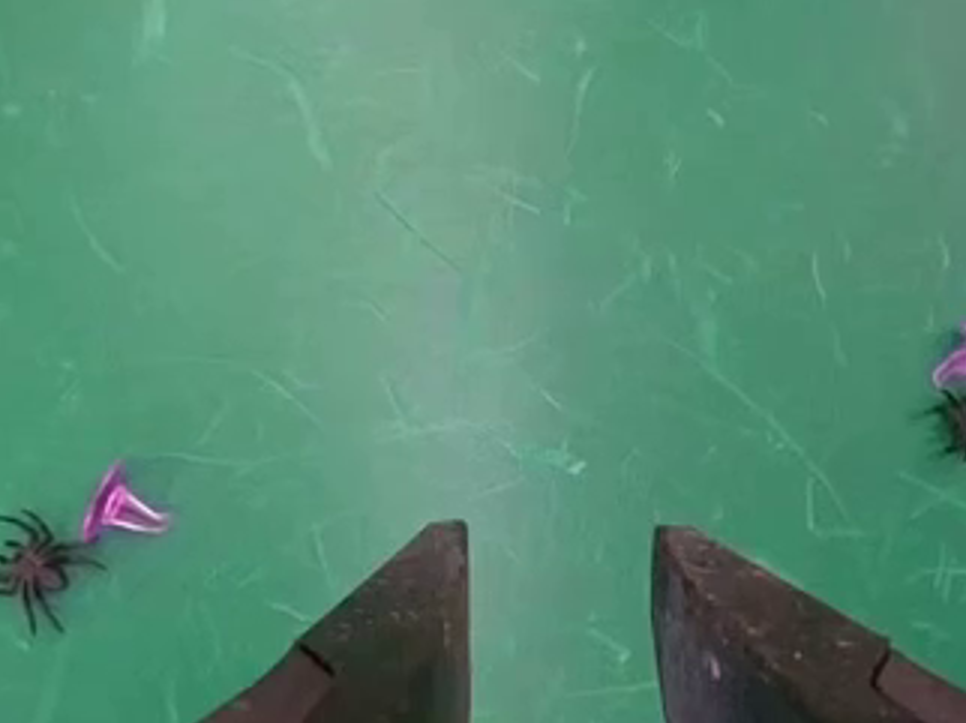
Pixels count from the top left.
<question>Suppose the robot picks up the purple witch hat at pixel (118, 511), then the black spider at pixel (964, 418). Which way does its hand move between the picks, right or left?
(1) left
(2) right</question>
<answer>2</answer>
<question>A tool is carried from the purple witch hat at pixel (118, 511) straight over to the black spider at pixel (964, 418). Does it head right or left in the picture?
(1) right
(2) left</question>
<answer>1</answer>
